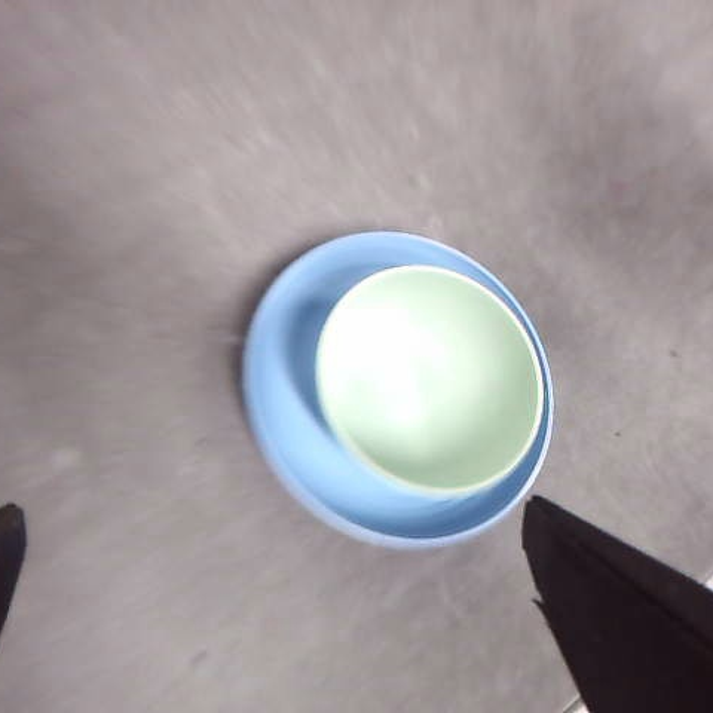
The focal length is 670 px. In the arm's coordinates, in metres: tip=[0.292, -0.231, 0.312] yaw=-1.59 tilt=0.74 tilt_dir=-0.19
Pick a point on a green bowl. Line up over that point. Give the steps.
Green bowl: pixel (430, 379)
Where the gripper would land: (202, 586)
Gap right in the image ≈ 0.145 m
Gap up in the image ≈ 0.129 m
Image right, in the arm's axes = (cos(yaw), sin(yaw)) = (cos(-1.59), sin(-1.59)) = (-0.019, -1.000)
Image up, in the arm's axes = (-sin(yaw), cos(yaw)) = (1.000, -0.019)
Move = gap right × image right + gap up × image up = 0.145 × (-0.019, -1.000) + 0.129 × (1.000, -0.019) = (0.126, -0.147) m
New position = tip + move = (0.292, -0.231) + (0.126, -0.147) = (0.418, -0.378) m
Distance to move = √(0.126² + (-0.147)²) = 0.194 m
Lined up to begin with (within 0.02 m)? 0.194 ≥ 0.02, so no
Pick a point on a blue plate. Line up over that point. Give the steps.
Blue plate: pixel (340, 490)
Where the gripper would land: (202, 586)
Gap right in the image ≈ 0.081 m
Gap up in the image ≈ 0.055 m
Image right, in the arm's axes = (cos(yaw), sin(yaw)) = (cos(-1.59), sin(-1.59)) = (-0.019, -1.000)
Image up, in the arm's axes = (-sin(yaw), cos(yaw)) = (1.000, -0.019)
Move = gap right × image right + gap up × image up = 0.081 × (-0.019, -1.000) + 0.055 × (1.000, -0.019) = (0.053, -0.082) m
New position = tip + move = (0.292, -0.231) + (0.053, -0.082) = (0.345, -0.313) m
Distance to move = √(0.053² + (-0.082)²) = 0.098 m
Lined up to begin with (within 0.02 m)? 0.098 ≥ 0.02, so no
